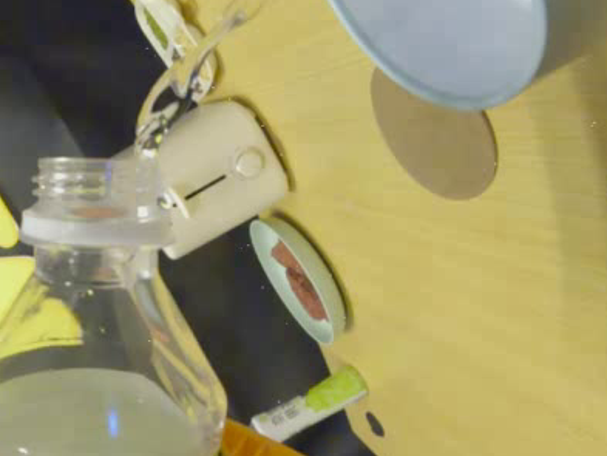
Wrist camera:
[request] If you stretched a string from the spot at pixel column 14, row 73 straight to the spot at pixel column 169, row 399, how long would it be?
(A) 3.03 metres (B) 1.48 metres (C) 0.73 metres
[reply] C
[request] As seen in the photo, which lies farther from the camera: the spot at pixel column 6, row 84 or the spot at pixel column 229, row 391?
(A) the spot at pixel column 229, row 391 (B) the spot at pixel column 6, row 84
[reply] A
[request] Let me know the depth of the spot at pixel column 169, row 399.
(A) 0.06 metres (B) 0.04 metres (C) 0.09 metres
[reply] C
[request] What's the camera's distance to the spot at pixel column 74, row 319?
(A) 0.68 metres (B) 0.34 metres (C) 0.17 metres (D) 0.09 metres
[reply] D
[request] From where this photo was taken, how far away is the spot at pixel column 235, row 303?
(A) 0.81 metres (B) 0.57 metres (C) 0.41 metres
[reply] A
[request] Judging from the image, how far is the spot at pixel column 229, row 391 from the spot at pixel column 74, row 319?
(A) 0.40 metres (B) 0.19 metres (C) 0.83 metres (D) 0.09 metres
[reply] C
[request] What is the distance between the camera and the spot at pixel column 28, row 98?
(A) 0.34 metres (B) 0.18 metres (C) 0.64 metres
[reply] C
